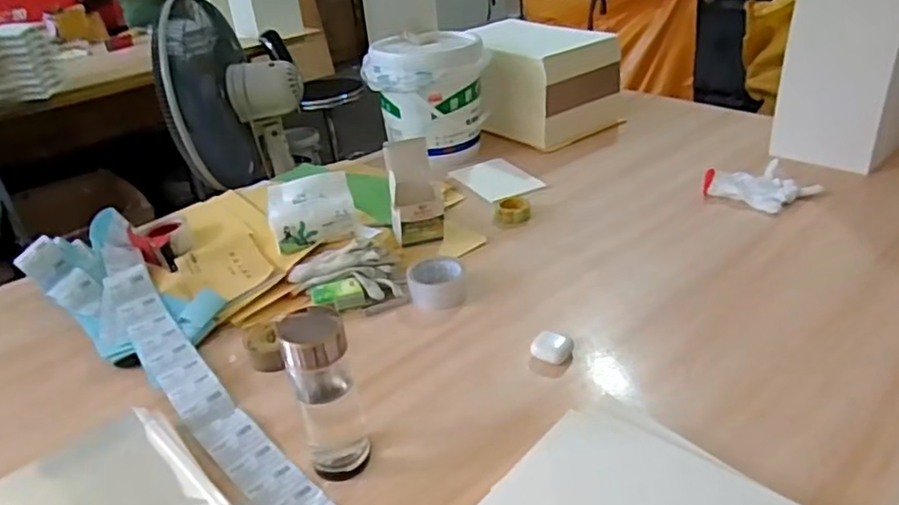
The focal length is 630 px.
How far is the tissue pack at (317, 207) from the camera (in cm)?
109.9
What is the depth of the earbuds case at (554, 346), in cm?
83.9
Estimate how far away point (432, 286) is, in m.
0.943
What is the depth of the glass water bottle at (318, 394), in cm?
66.1
